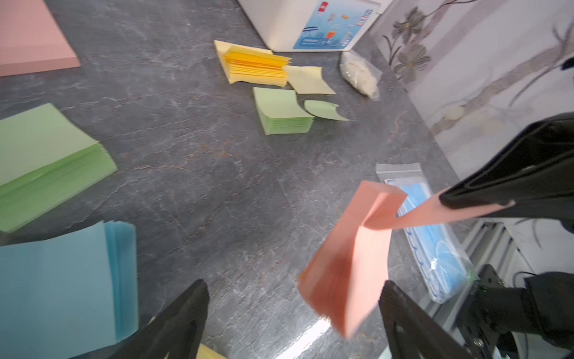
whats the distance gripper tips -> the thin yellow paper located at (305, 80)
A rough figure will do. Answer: about 372mm
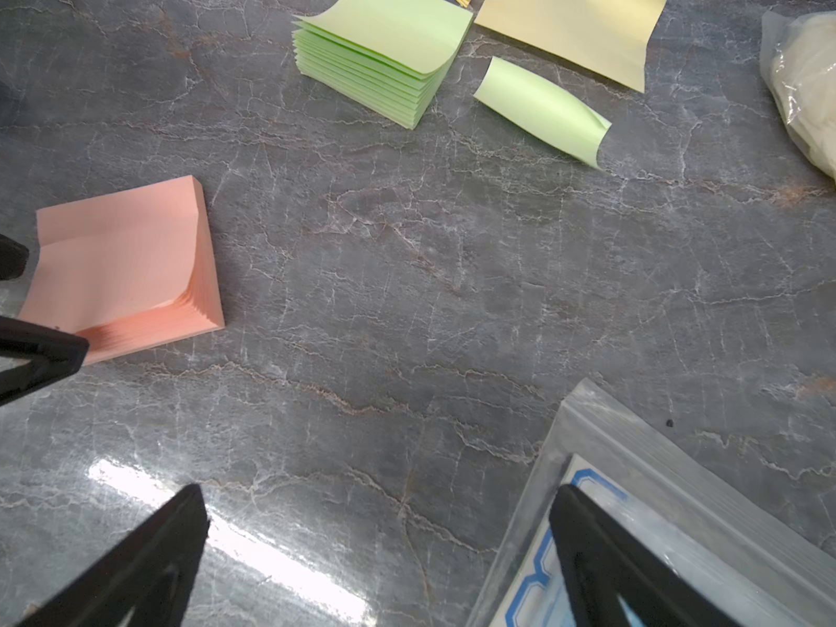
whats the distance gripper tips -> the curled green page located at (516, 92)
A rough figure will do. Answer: about 217mm
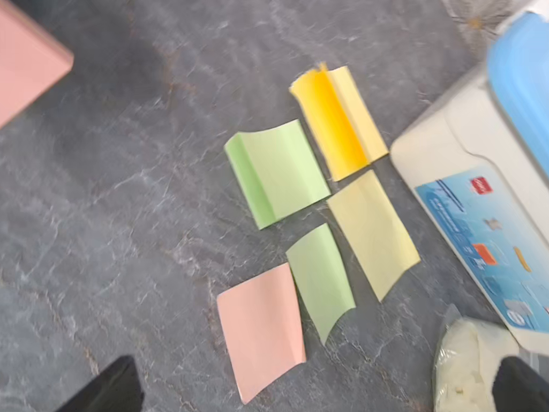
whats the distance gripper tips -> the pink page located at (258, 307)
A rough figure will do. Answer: about 213mm
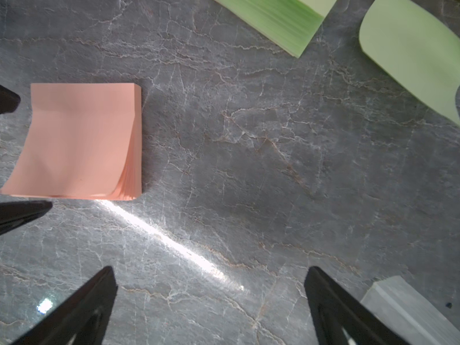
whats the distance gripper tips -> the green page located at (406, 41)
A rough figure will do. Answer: about 187mm
